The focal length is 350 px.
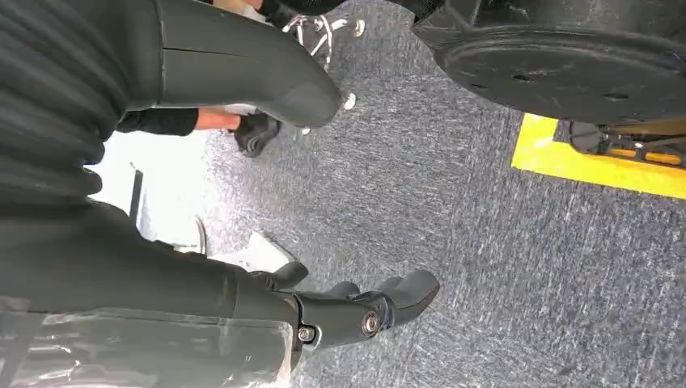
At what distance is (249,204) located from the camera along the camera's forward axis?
1.507 m

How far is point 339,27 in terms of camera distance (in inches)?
44.82

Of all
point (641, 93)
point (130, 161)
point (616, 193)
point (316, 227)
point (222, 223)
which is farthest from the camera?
point (130, 161)

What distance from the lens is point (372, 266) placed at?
0.973 m

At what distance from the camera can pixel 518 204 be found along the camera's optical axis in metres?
0.706

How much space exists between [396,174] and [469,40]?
2.646 feet

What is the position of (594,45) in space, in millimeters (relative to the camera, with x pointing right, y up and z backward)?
(79, 47, -108)

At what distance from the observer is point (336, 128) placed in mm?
1125

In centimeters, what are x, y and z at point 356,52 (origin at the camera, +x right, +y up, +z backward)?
(4.1, 44.5, -108.0)

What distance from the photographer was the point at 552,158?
0.665 meters

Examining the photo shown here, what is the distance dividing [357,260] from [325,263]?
0.466ft

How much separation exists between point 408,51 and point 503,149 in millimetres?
387

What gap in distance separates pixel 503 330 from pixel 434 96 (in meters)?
0.556

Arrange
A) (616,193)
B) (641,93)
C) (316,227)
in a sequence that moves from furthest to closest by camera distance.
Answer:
(316,227), (616,193), (641,93)

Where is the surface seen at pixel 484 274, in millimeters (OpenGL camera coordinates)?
(302, -166, -747)

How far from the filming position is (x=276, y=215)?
134.7cm

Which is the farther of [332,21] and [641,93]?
[332,21]

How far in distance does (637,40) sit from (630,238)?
2.025ft

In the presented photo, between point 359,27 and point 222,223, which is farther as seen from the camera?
point 222,223

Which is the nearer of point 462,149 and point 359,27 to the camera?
point 462,149

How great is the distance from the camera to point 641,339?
1.811 ft

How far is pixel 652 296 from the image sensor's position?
54.6 cm

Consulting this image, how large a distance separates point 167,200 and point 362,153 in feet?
5.867
